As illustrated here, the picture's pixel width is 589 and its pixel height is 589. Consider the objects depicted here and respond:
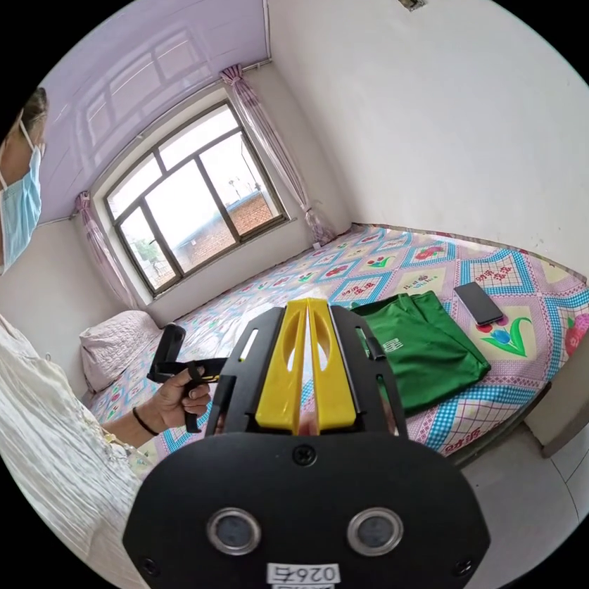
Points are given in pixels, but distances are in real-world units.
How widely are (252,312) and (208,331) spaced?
1.318 feet

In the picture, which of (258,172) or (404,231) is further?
(258,172)

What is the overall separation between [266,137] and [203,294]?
1931 millimetres

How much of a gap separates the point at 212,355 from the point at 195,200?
6.862 ft

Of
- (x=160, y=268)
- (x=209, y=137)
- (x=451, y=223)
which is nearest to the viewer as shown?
(x=451, y=223)

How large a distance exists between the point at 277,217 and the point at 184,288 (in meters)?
1.461

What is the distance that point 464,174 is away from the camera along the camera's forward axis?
1.636 feet

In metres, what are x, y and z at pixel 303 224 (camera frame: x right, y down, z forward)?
(0.095, -0.786, 2.155)

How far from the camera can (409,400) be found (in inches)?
12.68

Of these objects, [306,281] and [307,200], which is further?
[307,200]

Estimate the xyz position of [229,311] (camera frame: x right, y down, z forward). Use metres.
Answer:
(-0.536, 0.133, 1.565)

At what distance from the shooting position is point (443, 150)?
0.525m

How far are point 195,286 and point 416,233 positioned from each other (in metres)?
2.380

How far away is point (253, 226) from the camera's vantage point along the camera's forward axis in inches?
93.89

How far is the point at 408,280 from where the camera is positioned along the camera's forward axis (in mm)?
707

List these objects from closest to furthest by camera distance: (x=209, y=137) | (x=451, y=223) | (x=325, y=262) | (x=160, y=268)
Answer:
(x=451, y=223) < (x=325, y=262) < (x=209, y=137) < (x=160, y=268)

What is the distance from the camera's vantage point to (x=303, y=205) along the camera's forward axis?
199.4cm

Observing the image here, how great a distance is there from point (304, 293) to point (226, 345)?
0.515 metres

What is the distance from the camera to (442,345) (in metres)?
0.364

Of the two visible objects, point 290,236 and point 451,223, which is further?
point 290,236

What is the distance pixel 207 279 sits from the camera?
230.7 centimetres

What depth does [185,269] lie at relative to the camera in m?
2.500

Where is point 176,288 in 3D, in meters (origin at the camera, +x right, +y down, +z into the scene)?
(-1.522, -0.093, 2.320)
